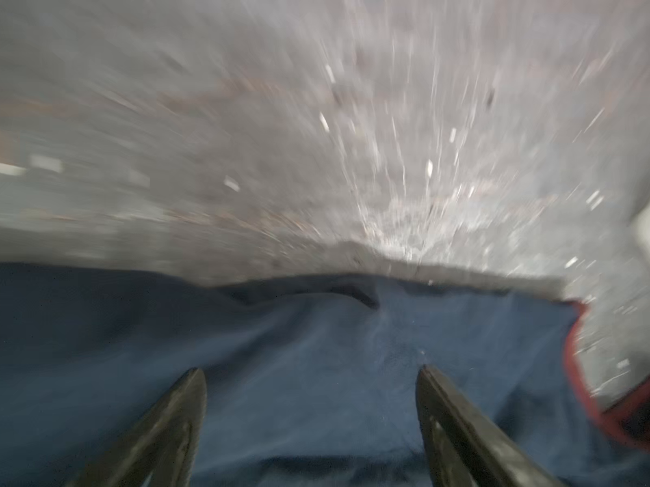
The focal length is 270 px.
With point (148, 33) set to zero depth, point (373, 433) sits at 0.06 meters.
With point (196, 399) set to zero depth, point (240, 29) sits at 0.04 meters.
The estimated depth of point (322, 196) from the camera is 0.15 meters.
The camera sees point (34, 167) at a depth of 0.10 meters.
In this image, the depth of point (25, 185) is roughly 0.10 meters.
The segment joining point (373, 433) and point (240, 29) has a length of 0.22 meters.
The estimated distance from point (25, 185) to point (322, 196) is 0.13 meters.
